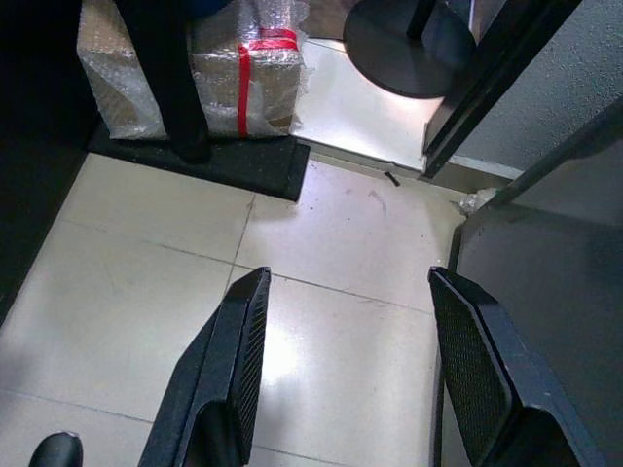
What's the depth to the point at column 479, row 384?
A) 15.1 cm
B) 56.0 cm
C) 7.9 cm
D) 29.1 cm
C
How far is the point at column 445, row 327 from me, looking through this camera?
A) 5.0 cm
B) 14.3 cm
C) 10.1 cm
D) 7.1 cm
C
Give the depth of the point at column 554, row 405 relative to the camera.
A) 6.5 cm
B) 10.0 cm
A
How far do you reckon the point at column 81, row 282 is from the point at column 570, row 123?
A) 85.8 cm
B) 48.1 cm
C) 26.9 cm
A
Report the depth value at the point at column 474, row 383.
A) 14.1 cm
B) 8.1 cm
B
